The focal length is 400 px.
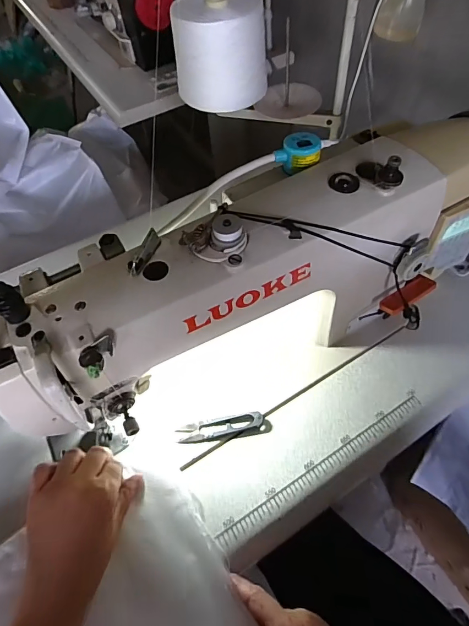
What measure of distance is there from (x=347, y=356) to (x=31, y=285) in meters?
0.373

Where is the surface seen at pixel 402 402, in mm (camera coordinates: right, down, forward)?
(200, 104, 487)

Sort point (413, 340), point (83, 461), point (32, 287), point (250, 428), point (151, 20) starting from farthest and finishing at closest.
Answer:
point (151, 20) > point (413, 340) > point (250, 428) > point (83, 461) > point (32, 287)

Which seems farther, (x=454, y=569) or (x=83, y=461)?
(x=454, y=569)

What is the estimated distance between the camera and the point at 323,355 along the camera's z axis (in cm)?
52.0

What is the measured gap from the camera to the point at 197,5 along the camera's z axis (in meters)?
0.600

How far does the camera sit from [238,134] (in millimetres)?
1270

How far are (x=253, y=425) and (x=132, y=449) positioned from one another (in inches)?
5.52

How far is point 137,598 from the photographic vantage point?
1.276 ft

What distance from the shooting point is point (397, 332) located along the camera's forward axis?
1.758 ft

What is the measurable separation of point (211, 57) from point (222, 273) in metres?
0.498

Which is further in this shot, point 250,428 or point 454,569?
point 454,569

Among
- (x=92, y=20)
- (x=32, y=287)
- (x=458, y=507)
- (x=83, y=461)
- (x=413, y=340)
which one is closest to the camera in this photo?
(x=32, y=287)

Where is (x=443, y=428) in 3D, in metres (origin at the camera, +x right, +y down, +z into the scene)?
(0.365, 0.199, 0.717)

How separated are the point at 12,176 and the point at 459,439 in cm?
125.5

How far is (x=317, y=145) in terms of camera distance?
404 millimetres

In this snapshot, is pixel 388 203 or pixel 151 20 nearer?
pixel 388 203

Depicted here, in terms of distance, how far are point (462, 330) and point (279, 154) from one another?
13.77 inches

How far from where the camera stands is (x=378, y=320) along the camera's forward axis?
21.46 inches

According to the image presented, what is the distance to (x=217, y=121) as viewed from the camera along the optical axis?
1.256 meters

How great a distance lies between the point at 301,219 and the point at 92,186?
2.739 feet

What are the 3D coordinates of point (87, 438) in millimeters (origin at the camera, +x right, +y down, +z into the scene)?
(-171, 144, 478)

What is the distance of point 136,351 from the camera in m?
0.330
